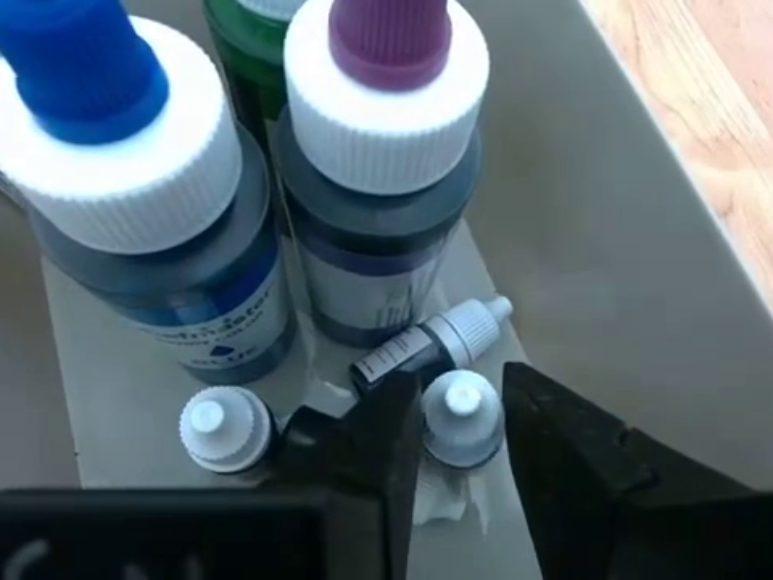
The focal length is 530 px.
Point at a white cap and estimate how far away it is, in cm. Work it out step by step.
Location: (224, 418)
Edge pixels: (179, 430), (272, 430)
Span in the image = 272 - 179 = 93 px
Real span ~ 1.8 cm
Distance from the camera = focal length * real span / span in the image = 530 * 1.8 / 93 = 10.3 cm
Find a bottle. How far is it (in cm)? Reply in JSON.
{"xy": [121, 147], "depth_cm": 5.8}
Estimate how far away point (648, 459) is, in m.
0.066
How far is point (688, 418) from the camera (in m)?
0.099
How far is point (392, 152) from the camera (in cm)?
6.7
